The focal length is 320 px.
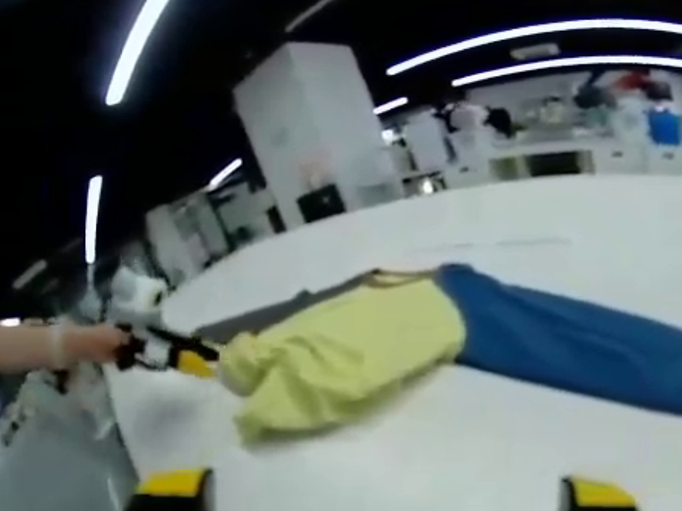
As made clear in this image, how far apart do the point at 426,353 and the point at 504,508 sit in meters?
0.159

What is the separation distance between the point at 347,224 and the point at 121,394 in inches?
36.02

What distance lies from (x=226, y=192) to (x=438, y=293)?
19.399 ft

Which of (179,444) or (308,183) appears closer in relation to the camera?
(179,444)

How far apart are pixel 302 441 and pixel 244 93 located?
3.766 metres

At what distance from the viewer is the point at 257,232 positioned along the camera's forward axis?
18.260ft

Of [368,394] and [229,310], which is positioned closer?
[368,394]

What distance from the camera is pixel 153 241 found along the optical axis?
5.013 metres

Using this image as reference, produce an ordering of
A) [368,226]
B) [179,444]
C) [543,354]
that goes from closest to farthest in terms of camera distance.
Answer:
[543,354]
[179,444]
[368,226]

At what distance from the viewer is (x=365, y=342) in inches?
13.04

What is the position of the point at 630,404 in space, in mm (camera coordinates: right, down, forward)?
(196, 90, 132)

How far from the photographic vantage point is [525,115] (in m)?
4.880

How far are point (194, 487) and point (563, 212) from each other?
684 mm

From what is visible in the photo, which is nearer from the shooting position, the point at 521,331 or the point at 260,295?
the point at 521,331

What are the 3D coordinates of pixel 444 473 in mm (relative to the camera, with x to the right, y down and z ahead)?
(64, 136, 159)

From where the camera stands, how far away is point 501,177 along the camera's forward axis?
2.344 meters

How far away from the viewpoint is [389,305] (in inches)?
16.01

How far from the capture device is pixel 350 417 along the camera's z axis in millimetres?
247

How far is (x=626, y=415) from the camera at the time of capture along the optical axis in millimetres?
127

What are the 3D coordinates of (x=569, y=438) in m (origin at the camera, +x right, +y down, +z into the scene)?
(0.144, 0.109, 0.139)

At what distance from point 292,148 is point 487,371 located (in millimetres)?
3218

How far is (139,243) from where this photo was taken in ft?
15.902

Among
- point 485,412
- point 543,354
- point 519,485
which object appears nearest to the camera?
point 519,485
